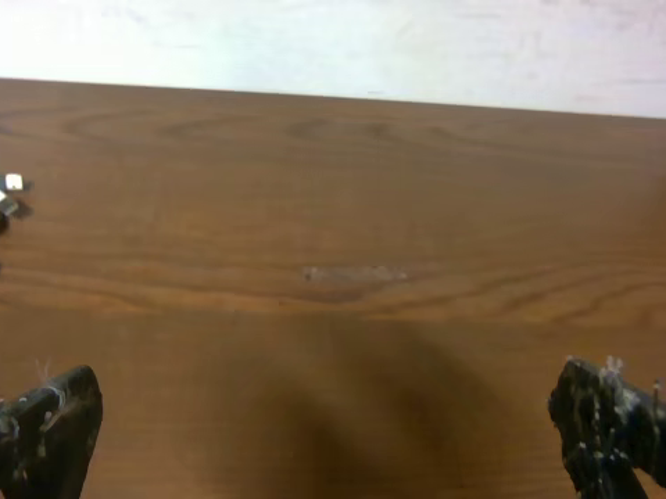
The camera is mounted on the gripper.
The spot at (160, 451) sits 0.243 metres from the camera.
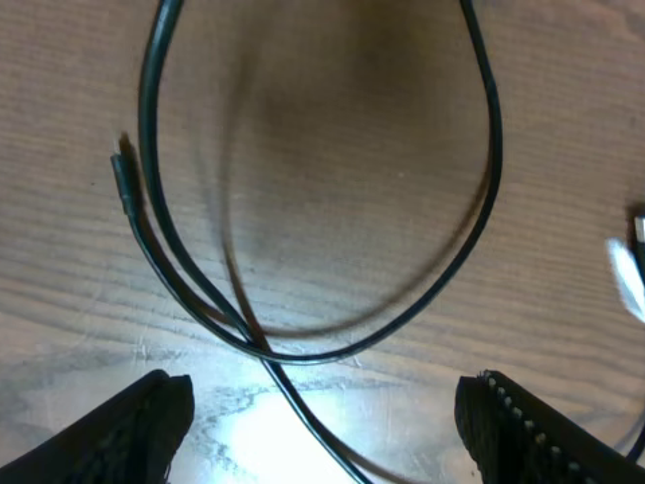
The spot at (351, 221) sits 0.202 metres from the camera.
